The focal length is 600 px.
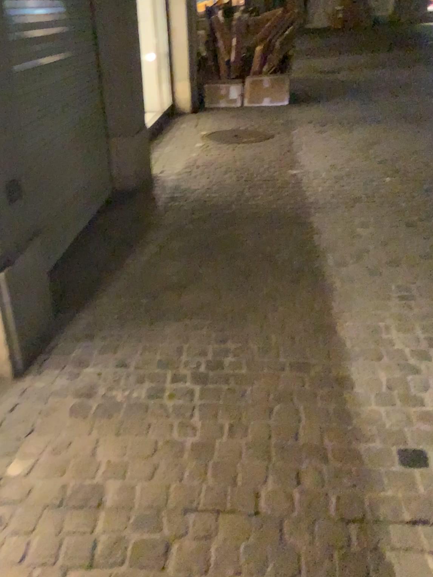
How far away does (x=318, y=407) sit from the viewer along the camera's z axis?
220 cm

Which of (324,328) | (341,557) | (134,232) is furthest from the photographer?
(134,232)

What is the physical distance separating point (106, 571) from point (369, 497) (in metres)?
0.79

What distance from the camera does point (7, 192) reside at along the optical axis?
2.58m

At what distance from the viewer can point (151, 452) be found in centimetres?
198

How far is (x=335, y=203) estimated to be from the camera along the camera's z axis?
14.3 feet

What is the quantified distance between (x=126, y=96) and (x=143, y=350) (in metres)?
2.51

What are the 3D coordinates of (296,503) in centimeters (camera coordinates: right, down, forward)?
(23, 63, 178)

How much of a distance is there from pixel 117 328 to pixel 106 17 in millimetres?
2492

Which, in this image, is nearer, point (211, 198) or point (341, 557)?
point (341, 557)

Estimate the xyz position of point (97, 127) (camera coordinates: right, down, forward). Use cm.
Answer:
(-86, -117, 431)

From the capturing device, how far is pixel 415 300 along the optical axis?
3.00 meters

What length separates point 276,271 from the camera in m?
3.29

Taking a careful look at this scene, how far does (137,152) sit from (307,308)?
234cm

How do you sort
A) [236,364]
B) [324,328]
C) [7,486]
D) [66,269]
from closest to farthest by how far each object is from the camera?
[7,486], [236,364], [324,328], [66,269]

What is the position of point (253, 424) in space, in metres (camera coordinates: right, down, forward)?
(0.13, 0.48, 2.11)

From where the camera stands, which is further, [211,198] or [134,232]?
[211,198]

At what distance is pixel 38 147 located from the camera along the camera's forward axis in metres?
3.18

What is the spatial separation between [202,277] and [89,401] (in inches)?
46.3

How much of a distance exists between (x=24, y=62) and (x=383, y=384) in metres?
2.27

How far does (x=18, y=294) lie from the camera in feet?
8.00

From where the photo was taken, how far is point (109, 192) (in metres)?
4.49

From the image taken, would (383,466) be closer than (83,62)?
Yes
